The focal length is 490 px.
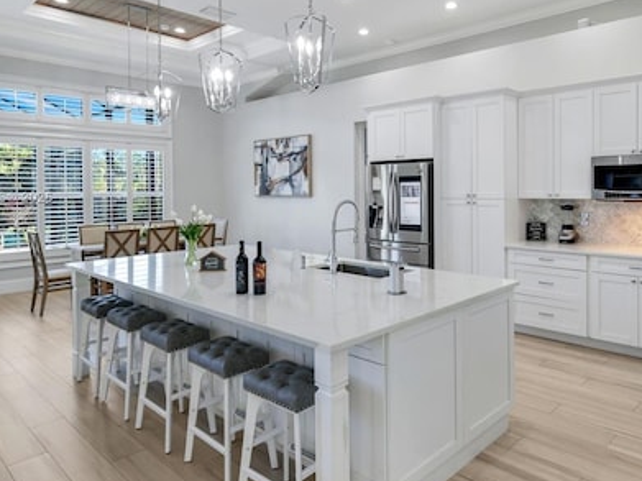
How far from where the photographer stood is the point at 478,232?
4733 mm

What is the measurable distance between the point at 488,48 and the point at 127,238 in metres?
4.47

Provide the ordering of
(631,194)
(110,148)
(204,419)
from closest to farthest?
(204,419) < (631,194) < (110,148)

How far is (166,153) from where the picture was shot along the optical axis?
26.8 ft

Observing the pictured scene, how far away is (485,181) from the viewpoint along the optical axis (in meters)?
4.63

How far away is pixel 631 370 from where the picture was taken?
365 centimetres

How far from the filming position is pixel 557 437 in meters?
2.77

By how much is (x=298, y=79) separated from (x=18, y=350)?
3550 millimetres

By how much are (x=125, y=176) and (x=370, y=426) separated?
22.0 feet

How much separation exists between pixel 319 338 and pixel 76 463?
1.73 m

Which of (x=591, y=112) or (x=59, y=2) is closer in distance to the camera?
(x=591, y=112)

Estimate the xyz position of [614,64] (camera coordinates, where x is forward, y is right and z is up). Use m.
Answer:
(4.13, 2.70, 1.61)

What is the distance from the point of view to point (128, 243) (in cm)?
553

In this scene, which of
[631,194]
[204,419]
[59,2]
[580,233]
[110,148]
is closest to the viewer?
[204,419]

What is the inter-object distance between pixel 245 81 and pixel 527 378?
6.65 m

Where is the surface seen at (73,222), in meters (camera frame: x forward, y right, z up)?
(7.33, -3.47, 0.29)

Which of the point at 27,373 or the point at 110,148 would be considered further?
the point at 110,148

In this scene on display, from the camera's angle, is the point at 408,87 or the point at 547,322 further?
the point at 408,87

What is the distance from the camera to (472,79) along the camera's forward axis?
5.12 metres

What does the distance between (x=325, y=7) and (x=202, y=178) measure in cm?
447

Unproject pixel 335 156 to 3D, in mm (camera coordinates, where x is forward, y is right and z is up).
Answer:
(6660, 226, 1167)

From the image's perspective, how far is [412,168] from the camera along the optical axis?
508 cm

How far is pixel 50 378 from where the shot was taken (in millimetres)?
3971
